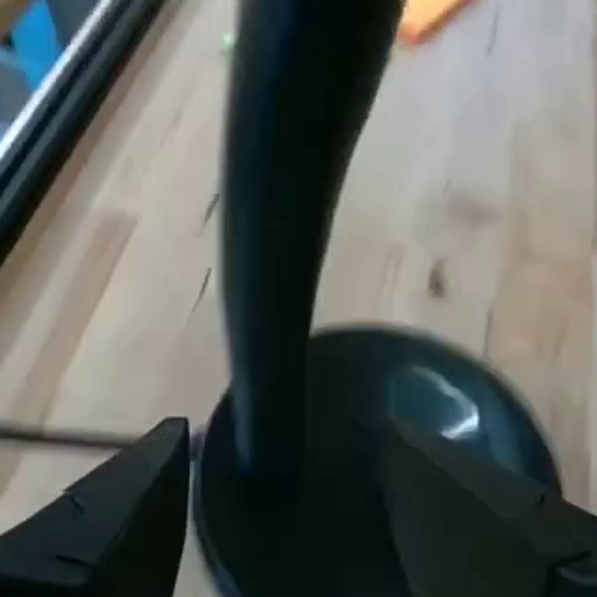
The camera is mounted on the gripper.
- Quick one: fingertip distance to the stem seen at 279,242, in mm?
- That's about 37 mm.
